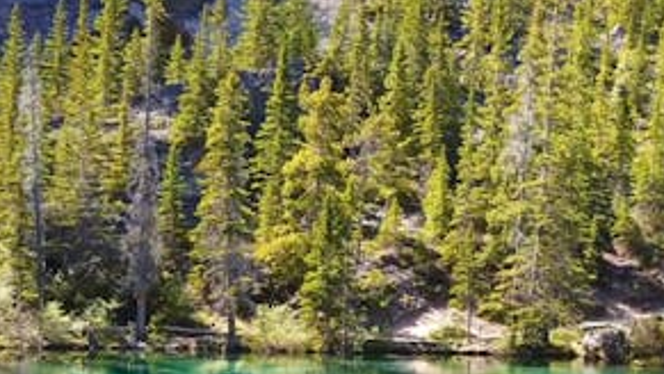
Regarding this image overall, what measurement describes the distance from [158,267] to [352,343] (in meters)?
11.5

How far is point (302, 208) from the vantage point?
6968cm

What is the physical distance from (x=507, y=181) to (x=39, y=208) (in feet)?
87.4

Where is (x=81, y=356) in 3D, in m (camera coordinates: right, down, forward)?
(-12.29, 8.35, 56.59)

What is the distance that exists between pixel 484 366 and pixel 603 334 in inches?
287

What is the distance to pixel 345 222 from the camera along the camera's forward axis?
6384cm

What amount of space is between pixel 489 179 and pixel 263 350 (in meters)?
18.2

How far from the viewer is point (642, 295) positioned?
68.7m

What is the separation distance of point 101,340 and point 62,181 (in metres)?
13.1

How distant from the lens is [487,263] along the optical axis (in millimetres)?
64566

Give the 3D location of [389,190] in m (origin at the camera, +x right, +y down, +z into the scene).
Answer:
(3.83, 0.25, 77.06)

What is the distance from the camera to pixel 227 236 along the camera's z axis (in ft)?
207

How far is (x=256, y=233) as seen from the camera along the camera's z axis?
69503mm

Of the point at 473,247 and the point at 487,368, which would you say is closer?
the point at 487,368

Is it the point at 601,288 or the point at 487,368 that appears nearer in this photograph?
the point at 487,368

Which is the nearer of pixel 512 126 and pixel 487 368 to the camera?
pixel 487 368

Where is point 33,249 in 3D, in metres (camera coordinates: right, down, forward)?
(-16.02, 3.40, 62.42)

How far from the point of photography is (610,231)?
73210 millimetres

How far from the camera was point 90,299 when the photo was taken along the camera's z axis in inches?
2581

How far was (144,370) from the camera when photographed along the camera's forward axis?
5000 centimetres

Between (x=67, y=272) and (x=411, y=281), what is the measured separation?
66.0 ft
